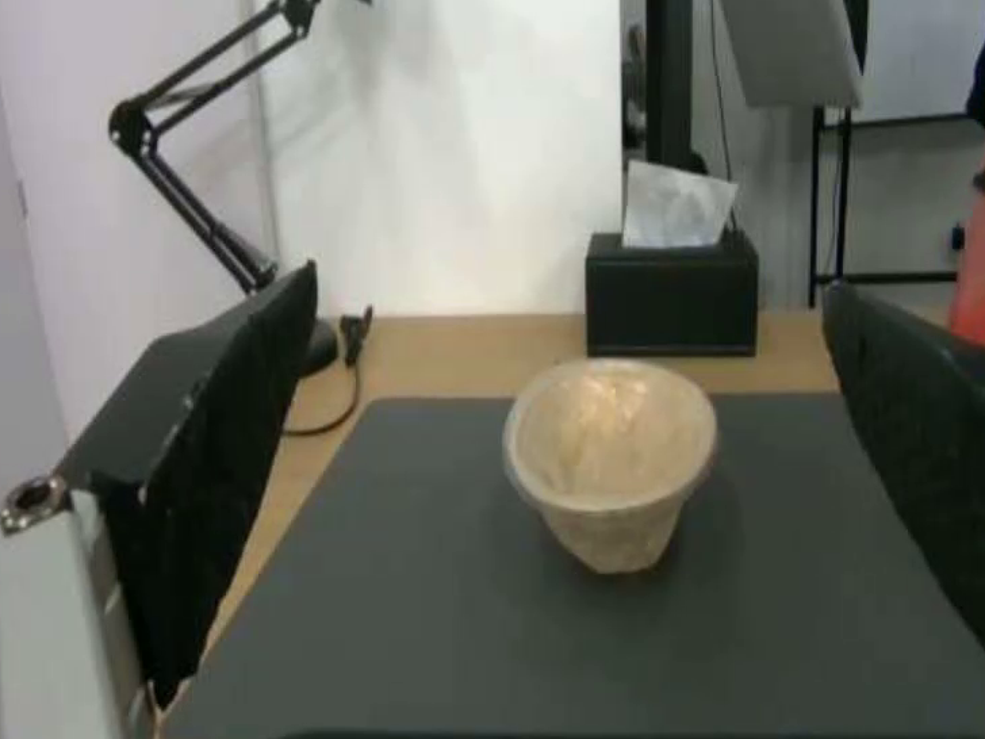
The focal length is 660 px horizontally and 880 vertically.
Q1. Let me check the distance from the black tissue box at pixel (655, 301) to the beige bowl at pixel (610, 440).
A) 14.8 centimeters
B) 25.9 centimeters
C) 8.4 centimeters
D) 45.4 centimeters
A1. B) 25.9 centimeters

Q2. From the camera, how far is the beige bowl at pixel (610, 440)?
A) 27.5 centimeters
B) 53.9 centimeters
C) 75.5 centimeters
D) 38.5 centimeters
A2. B) 53.9 centimeters

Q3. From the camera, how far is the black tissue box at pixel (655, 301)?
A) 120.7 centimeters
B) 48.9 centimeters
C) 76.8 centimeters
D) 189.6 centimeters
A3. C) 76.8 centimeters

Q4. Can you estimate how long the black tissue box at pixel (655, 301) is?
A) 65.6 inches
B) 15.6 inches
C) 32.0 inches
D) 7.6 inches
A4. D) 7.6 inches

